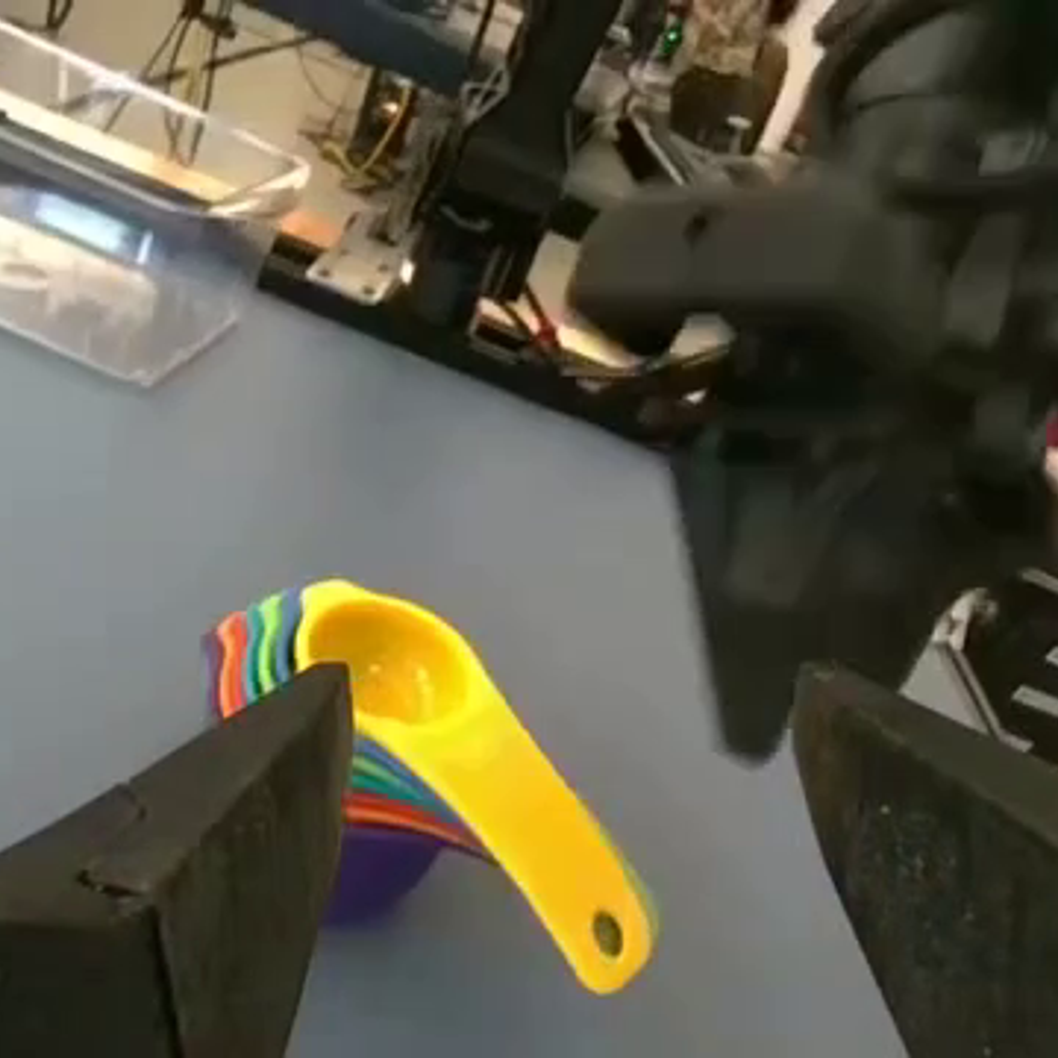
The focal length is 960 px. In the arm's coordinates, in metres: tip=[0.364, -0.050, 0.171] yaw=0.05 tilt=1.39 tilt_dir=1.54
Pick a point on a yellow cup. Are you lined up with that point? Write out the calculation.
Yellow cup: at (401, 662)
Where the gripper would land if it went straight down: below the image
Offset right in the image ≈ 0.002 m
Offset up in the image ≈ 0.121 m
Image right, in the arm's axes = (cos(yaw), sin(yaw)) = (cos(0.05), sin(0.05)) = (0.999, 0.050)
Image up, in the arm's axes = (-sin(yaw), cos(yaw)) = (-0.050, 0.999)
Move = offset right × image right + offset up × image up = 0.002 × (0.999, 0.050) + 0.121 × (-0.050, 0.999) = (-0.004, 0.121) m
Target = tip + move = (0.364, -0.050) + (-0.004, 0.121) = (0.360, 0.071) m
Distance to move = √((-0.004)² + 0.121²) = 0.121 m
Lined up (within 0.02 m)? 0.121 ≥ 0.02, so no
